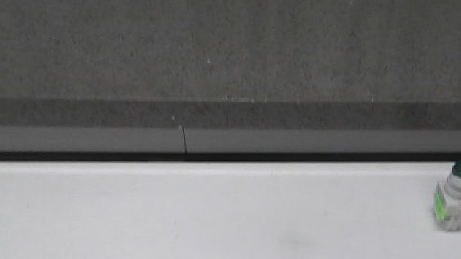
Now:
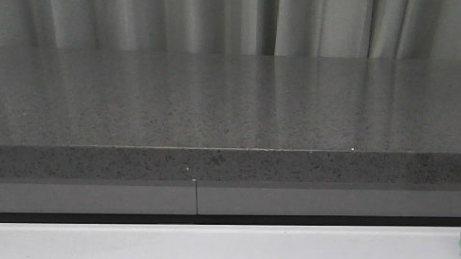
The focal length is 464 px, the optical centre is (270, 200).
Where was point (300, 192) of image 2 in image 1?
[287, 135]
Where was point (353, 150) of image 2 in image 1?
[341, 99]
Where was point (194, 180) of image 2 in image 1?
[180, 127]
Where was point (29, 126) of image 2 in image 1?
[6, 63]
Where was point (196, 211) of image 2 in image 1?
[184, 149]
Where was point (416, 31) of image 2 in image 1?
out of view
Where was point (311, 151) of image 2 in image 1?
[298, 100]
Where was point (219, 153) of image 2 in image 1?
[204, 102]
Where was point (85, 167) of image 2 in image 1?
[70, 116]
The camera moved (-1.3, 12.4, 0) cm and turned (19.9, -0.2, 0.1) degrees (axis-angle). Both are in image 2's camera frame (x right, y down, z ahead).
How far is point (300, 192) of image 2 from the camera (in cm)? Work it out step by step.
Match in image 1: (287, 135)
Lens distortion: small
Without the rotation = (287, 135) rotated by (-19.9, 0.2, -0.1) degrees = (289, 298)
Parallax in y = 298 - 192 = 106 px
Pixels from centre = 298 - 200 = 98 px
Depth = (focal length * move down - pixels from centre * move ahead) / parallax = (464 * 12.4 - 98 * 0) / 106 = (5753.6 - 0) / 106 = 5753.6 / 106 = 54.3 cm
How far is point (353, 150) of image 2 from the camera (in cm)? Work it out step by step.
Match in image 1: (341, 99)
Lens distortion: small
Without the rotation = (341, 99) rotated by (-19.9, 0.2, -0.1) degrees = (342, 262)
Parallax in y = 262 - 150 = 112 px
Pixels from centre = 262 - 200 = 62 px
Depth = (focal length * move down - pixels from centre * move ahead) / parallax = (464 * 12.4 - 62 * 0) / 112 = (5753.6 - 0) / 112 = 5753.6 / 112 = 51.4 cm
